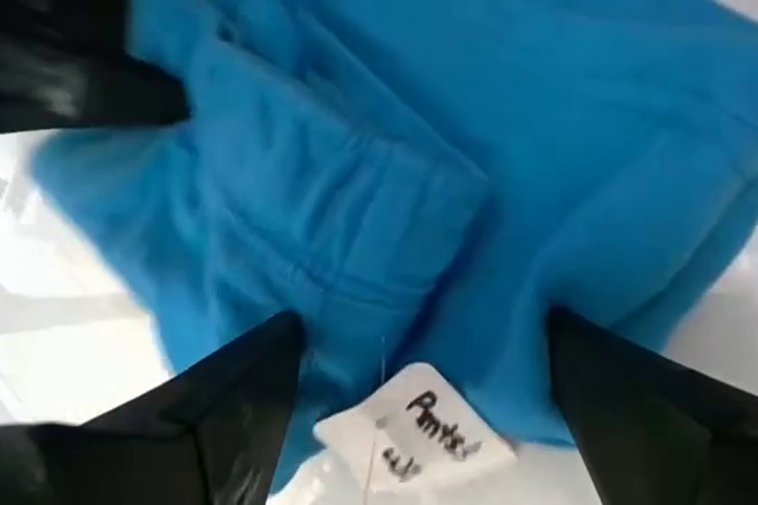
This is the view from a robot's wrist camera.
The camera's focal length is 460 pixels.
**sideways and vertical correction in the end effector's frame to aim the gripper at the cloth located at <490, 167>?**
Move 2 centimetres to the right and 4 centimetres up.

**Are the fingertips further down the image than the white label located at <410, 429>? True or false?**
False.

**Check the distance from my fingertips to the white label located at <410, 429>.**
3 centimetres.

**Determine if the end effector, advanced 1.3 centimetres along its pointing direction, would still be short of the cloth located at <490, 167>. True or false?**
true

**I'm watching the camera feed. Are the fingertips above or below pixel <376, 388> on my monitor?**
In the picture, the fingertips are above pixel <376, 388>.

